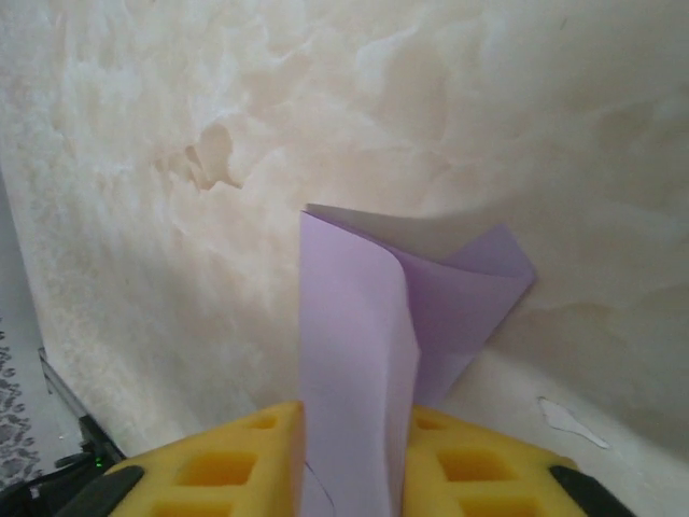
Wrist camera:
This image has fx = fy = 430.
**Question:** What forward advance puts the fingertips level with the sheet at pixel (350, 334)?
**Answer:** ~0.051 m.

